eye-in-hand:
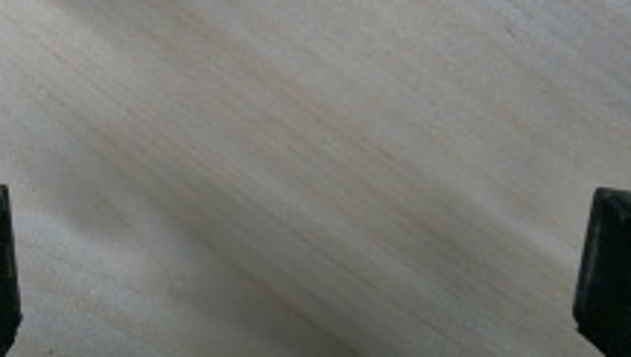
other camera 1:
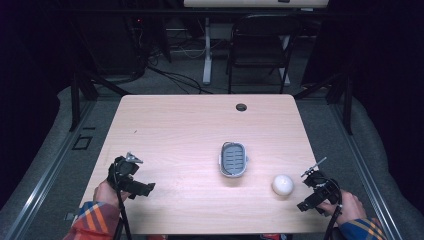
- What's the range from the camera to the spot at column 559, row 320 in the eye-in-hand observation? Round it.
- 13 cm
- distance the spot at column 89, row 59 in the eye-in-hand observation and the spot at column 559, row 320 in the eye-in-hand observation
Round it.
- 11 cm
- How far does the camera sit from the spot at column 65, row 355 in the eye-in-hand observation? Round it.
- 13 cm
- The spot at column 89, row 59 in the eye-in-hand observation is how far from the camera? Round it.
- 12 cm
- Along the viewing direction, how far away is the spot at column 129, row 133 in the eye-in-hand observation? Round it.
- 12 cm
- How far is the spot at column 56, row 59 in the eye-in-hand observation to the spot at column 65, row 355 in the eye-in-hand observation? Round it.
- 6 cm
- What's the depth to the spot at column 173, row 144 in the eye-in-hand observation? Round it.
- 12 cm
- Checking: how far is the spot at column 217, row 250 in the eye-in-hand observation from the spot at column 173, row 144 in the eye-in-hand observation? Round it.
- 2 cm
